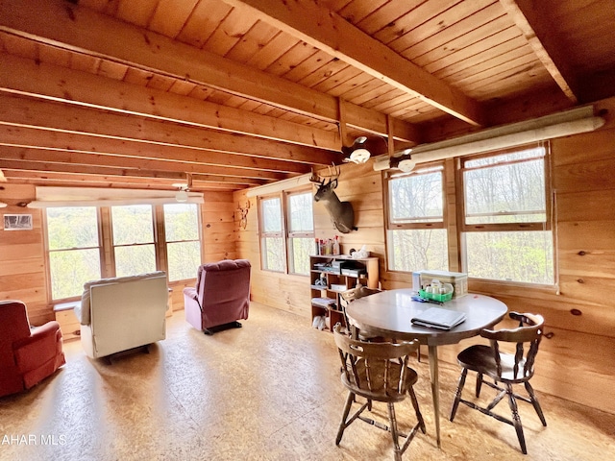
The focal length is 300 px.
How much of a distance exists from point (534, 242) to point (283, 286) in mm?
3684

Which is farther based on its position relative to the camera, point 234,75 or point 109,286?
point 109,286

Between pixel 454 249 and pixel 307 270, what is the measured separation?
2444 millimetres

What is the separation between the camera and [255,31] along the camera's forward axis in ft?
5.14

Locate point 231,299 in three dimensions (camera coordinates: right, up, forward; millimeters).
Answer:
(-1081, -973, 4227)

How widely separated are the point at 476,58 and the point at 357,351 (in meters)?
1.97

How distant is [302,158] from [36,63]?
2.63m

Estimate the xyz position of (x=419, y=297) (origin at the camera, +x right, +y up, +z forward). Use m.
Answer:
(0.96, -0.57, 2.55)

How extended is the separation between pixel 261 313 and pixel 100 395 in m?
2.62

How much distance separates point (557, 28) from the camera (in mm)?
1617

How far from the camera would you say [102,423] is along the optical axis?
7.61 ft

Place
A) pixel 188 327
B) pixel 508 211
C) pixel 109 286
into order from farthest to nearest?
pixel 188 327
pixel 109 286
pixel 508 211

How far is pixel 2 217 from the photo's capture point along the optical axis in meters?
4.23

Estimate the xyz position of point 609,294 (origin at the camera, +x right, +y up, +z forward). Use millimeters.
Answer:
(2214, -468, 2188)

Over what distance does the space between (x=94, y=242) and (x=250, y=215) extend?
2.66 meters

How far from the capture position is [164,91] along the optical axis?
2193mm

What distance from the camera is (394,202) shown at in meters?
3.55

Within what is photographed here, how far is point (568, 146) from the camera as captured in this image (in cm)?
233

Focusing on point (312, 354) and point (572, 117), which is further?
point (312, 354)

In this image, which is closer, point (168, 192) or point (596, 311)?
point (596, 311)

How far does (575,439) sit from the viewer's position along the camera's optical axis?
197cm

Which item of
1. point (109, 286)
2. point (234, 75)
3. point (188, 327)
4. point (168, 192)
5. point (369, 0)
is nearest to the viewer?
point (369, 0)

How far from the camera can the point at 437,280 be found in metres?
2.59
